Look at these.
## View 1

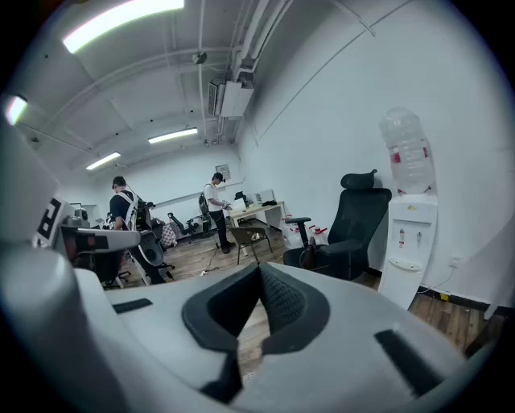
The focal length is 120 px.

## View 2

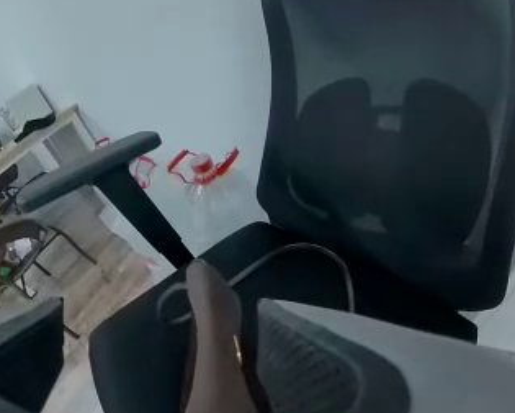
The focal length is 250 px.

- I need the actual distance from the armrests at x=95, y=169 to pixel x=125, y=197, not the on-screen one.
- About 0.08 meters
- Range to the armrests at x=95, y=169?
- About 0.30 meters
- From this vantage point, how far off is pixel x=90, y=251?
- About 1.24 meters
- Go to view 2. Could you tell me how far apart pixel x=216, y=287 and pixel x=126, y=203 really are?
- About 0.23 meters
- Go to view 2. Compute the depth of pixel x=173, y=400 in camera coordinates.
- About 0.29 meters
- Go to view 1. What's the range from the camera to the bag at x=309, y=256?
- About 0.74 meters
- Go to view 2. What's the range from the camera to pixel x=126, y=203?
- About 0.38 meters
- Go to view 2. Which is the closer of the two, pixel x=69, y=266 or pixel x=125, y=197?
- Pixel x=125, y=197
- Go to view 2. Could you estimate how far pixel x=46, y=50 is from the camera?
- About 0.80 meters
